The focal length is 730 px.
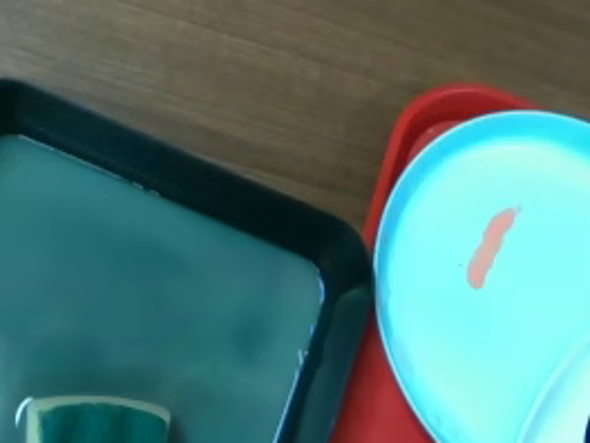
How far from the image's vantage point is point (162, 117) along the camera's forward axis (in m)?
0.338

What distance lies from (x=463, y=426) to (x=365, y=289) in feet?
0.253

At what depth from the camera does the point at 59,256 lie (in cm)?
30.6

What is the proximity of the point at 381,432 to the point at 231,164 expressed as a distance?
135mm

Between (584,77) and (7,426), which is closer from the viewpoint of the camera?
(7,426)

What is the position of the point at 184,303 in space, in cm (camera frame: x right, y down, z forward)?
(-4.8, 3.5, 31.5)

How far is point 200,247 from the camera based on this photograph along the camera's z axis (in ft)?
1.063

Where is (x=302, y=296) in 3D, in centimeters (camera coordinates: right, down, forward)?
(0.3, 3.3, 33.0)

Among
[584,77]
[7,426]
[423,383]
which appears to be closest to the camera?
[7,426]

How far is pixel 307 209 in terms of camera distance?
0.304 m

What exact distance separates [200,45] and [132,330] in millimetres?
143

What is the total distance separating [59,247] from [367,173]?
0.150 meters

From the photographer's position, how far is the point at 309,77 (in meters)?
0.366

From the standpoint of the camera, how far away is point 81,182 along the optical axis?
1.041 ft

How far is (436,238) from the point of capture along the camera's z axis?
35.2cm

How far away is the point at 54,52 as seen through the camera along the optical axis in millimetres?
332

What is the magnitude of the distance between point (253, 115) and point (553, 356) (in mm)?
179

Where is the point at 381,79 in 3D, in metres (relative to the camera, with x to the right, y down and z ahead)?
(0.044, -0.074, 0.376)

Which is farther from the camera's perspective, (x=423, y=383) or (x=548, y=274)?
(x=548, y=274)

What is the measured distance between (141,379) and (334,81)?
0.567 feet

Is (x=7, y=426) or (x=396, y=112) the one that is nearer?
(x=7, y=426)

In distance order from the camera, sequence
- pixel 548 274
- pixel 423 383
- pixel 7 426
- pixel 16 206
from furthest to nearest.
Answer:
pixel 548 274 → pixel 423 383 → pixel 16 206 → pixel 7 426

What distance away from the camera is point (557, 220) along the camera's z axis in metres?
0.374
